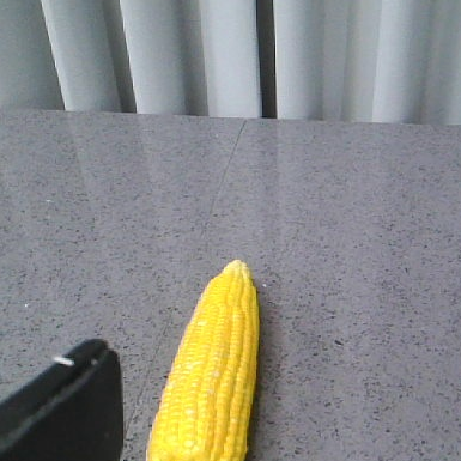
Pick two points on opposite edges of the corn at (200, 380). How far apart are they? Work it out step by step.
Physical size ≈ 4.9 cm
Edges: (170, 371), (252, 397)
Apparent size = √((252 - 170)² + (397 - 371)²) = 86 px
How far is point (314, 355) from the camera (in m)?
0.402
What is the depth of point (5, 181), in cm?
59.1
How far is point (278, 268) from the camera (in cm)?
47.8
